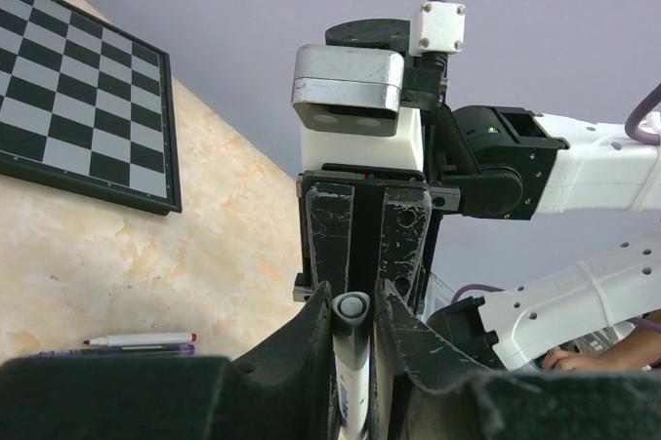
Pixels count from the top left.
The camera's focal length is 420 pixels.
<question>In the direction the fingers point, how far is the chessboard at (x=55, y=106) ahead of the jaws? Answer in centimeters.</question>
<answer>About 27.6cm, forward only.</answer>
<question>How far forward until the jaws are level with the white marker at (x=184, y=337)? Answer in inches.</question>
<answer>I'd say 3.3in.</answer>
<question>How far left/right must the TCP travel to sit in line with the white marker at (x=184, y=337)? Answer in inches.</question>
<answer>Roughly 5.8in left for the white marker at (x=184, y=337).</answer>
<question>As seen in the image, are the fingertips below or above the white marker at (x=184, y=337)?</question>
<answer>In the image, the fingertips are above the white marker at (x=184, y=337).</answer>
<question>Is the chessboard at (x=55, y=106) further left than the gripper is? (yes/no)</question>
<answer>yes</answer>
